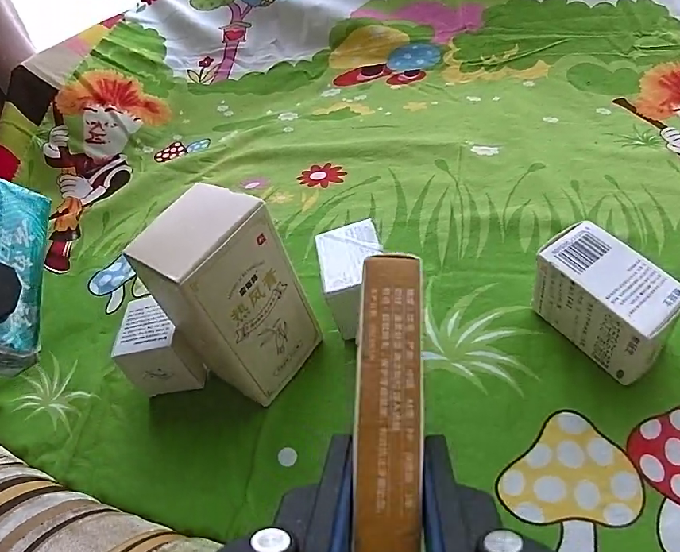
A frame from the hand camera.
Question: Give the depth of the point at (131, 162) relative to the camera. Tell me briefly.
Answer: From the viewpoint of this photo, the point at (131, 162) is 47.5 cm away.

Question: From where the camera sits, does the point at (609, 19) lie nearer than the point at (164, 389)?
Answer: no

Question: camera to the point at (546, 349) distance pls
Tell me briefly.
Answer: In this image, the depth of the point at (546, 349) is roughly 22.5 cm.

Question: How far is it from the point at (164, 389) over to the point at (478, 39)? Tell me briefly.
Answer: Between the point at (164, 389) and the point at (478, 39), the distance is 44.2 cm.

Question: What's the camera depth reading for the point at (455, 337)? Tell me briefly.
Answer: In camera coordinates, the point at (455, 337) has a depth of 24.4 cm.

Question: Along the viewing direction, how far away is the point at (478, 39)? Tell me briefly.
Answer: Seen from the camera, the point at (478, 39) lies at a depth of 45.8 cm.

